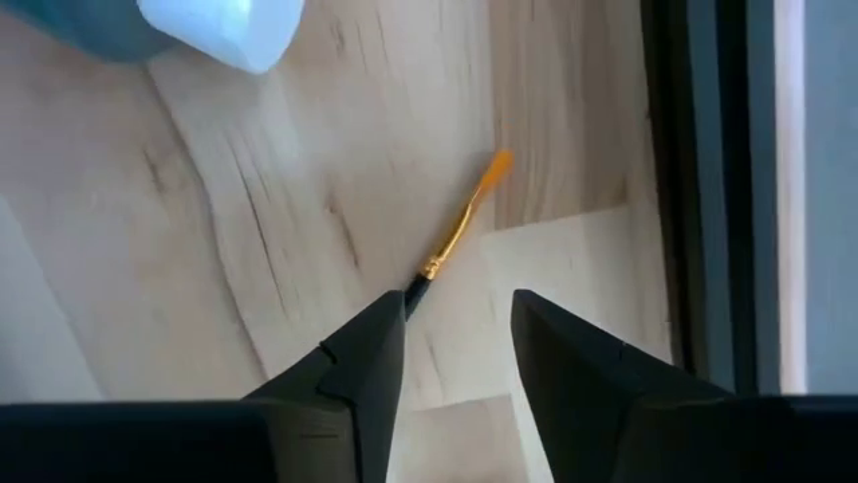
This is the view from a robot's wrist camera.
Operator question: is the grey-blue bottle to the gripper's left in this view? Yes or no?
yes
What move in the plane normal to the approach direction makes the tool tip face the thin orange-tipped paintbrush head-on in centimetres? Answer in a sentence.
The offset is 1 centimetre to the right and 3 centimetres up.
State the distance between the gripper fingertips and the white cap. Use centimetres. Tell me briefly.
I estimate 8 centimetres.
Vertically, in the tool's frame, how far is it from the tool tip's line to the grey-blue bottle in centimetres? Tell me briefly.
The grey-blue bottle is 6 centimetres up.
